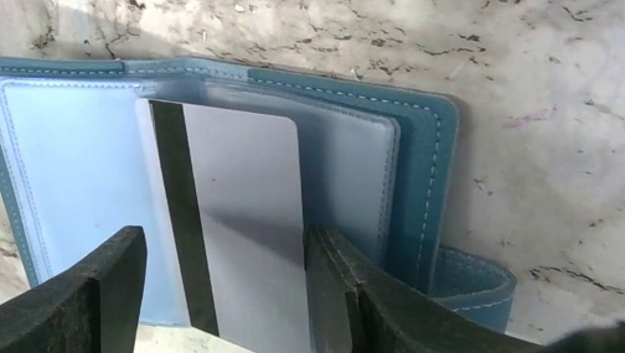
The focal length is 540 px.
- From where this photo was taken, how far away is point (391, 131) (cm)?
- 12.8 cm.
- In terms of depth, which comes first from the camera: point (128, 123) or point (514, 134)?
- Point (514, 134).
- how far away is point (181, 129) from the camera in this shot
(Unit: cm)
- 14.6 cm.
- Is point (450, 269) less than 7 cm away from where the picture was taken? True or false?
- False.
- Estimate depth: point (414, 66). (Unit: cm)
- 12.9 cm.
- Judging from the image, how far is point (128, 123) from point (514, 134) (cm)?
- 10.3 cm.
